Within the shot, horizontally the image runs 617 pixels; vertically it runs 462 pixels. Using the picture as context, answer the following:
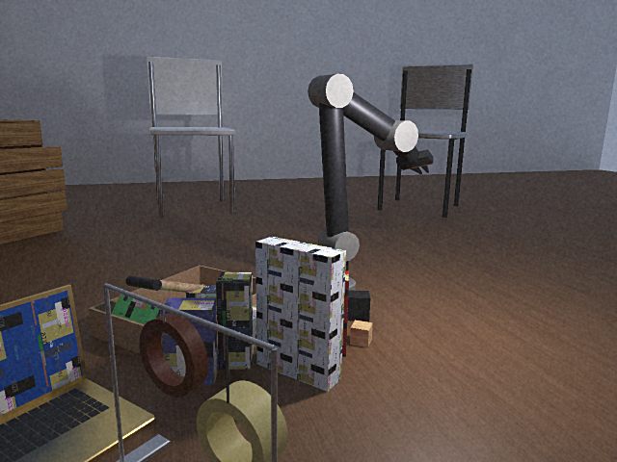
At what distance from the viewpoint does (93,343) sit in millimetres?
1140

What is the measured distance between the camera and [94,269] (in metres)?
1.67

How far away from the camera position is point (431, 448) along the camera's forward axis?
801 mm

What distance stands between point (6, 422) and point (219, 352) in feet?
1.31

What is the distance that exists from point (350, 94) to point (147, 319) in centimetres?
80.1

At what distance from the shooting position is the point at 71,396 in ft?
2.97

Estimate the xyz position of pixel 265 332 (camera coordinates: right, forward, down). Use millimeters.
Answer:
(-94, 1022, 222)

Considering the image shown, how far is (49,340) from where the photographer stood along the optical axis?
0.90 metres

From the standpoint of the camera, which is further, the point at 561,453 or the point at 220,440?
the point at 561,453

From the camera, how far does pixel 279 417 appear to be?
1.869 feet

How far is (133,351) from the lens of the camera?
110.2 centimetres

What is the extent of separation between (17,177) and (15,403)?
134.4cm

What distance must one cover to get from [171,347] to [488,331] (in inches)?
31.84

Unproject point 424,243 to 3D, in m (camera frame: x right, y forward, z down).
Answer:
(0.514, 2.070, 0.058)

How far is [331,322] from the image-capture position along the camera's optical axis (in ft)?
3.03

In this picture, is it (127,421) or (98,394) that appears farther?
(98,394)

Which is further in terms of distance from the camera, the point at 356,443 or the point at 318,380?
the point at 318,380
